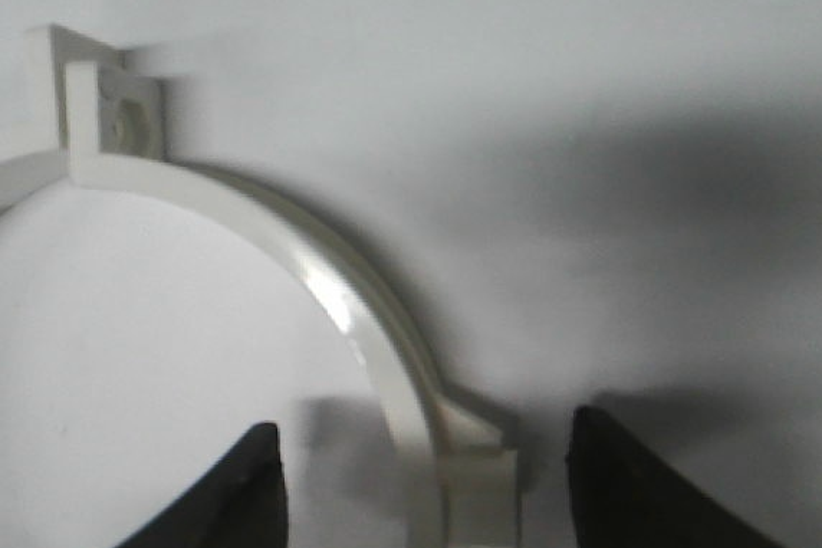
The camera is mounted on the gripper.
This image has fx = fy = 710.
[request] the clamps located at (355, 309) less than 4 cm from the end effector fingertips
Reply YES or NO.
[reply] YES
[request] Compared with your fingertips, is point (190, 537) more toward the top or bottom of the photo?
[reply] bottom
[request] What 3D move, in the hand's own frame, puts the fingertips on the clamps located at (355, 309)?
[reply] left 1.4 cm, then up 2.5 cm, then forward 0.8 cm
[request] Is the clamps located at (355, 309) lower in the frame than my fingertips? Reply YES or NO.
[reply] NO
